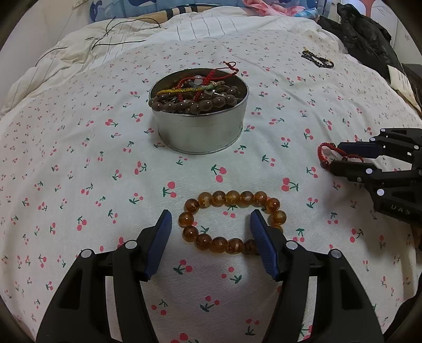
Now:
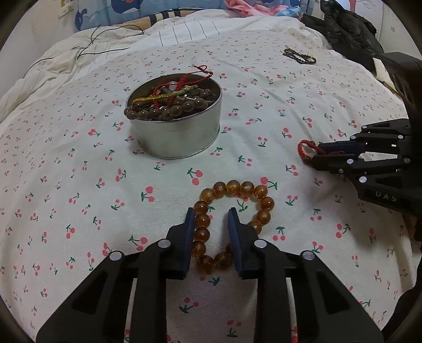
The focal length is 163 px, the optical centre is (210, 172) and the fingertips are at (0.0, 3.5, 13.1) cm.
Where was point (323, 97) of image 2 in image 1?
[341, 102]
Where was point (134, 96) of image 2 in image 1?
[157, 88]
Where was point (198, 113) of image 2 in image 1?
[227, 109]
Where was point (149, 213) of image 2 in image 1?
[169, 209]
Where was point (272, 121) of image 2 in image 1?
[294, 122]
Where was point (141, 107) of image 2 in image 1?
[165, 99]
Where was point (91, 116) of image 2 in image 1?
[108, 105]
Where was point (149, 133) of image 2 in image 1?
[172, 126]
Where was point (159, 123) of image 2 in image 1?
[186, 116]
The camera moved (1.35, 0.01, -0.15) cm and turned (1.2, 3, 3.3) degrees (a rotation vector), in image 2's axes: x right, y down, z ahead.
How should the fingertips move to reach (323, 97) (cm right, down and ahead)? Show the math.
In image 1: (341, 102)
Lens distortion: too large to triangulate
Estimated depth ~ 19.4 cm
Right of the camera ~ 18.3 cm
Down from the camera ~ -12.1 cm
Offset = (right, down, depth) - fingertips = (18.3, -12.1, 19.4) - (0.0, 3.5, 13.1) = (18.3, -15.6, 6.3) cm
Is that point where the fingertips would close? no
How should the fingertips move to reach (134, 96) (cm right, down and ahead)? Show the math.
In image 1: (157, 88)
Lens distortion: too large to triangulate
Estimated depth ~ 15.2 cm
Right of the camera ~ -8.4 cm
Down from the camera ~ -8.4 cm
Offset = (right, down, depth) - fingertips = (-8.4, -8.4, 15.2) - (0.0, 3.5, 13.1) = (-8.4, -11.9, 2.1) cm
Is that point where the fingertips would close? no
